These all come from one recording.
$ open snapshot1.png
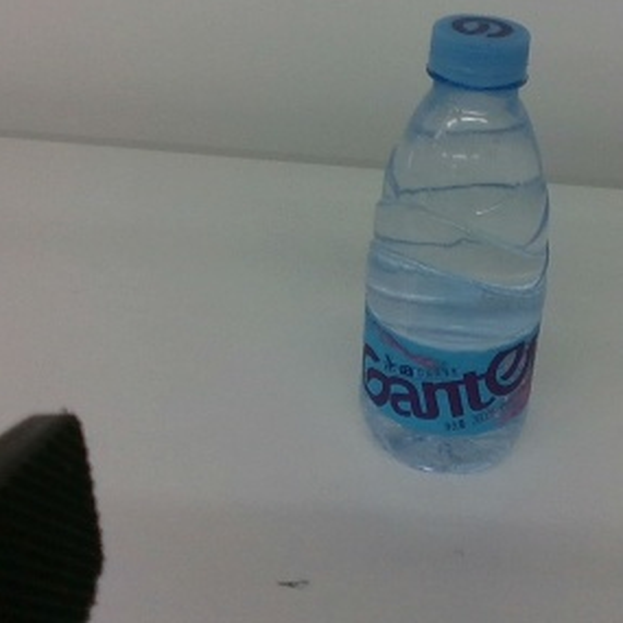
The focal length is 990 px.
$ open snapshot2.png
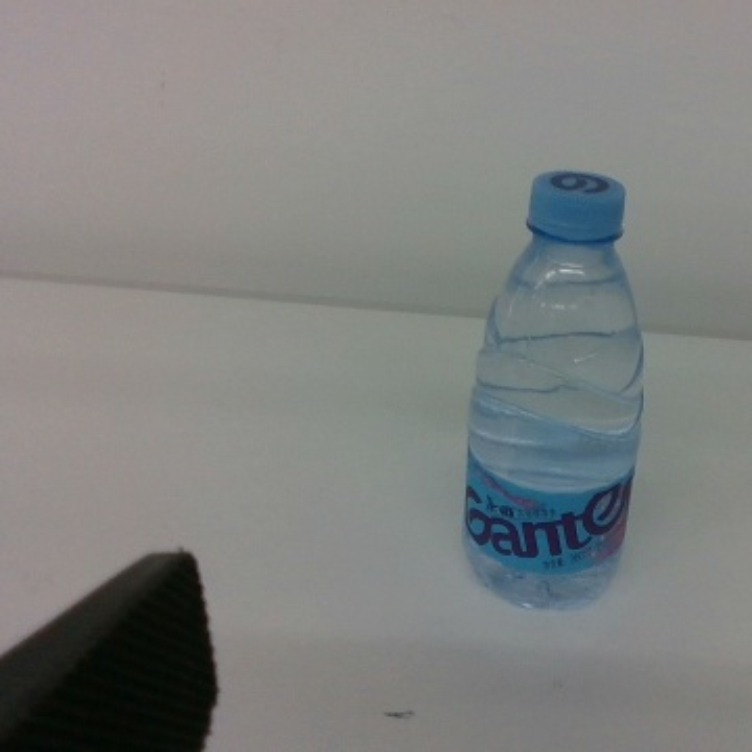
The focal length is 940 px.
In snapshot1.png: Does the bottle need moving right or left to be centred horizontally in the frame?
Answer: left
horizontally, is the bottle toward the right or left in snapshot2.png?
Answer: right
